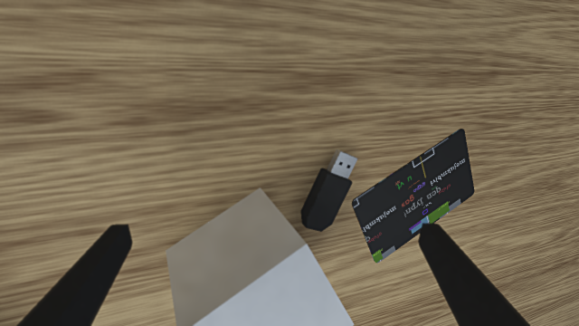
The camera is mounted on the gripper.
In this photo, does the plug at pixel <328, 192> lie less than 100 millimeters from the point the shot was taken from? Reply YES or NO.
NO

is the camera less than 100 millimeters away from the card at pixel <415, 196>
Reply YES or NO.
NO

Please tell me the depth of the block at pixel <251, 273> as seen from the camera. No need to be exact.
That's 122 millimeters.

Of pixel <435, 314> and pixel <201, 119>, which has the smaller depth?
Pixel <201, 119>, it seems.

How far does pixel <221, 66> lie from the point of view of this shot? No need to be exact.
Around 142 millimeters.

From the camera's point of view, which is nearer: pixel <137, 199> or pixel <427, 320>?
pixel <137, 199>

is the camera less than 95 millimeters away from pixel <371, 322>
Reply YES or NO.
NO

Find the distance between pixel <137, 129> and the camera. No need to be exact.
Estimated at 137 millimeters.

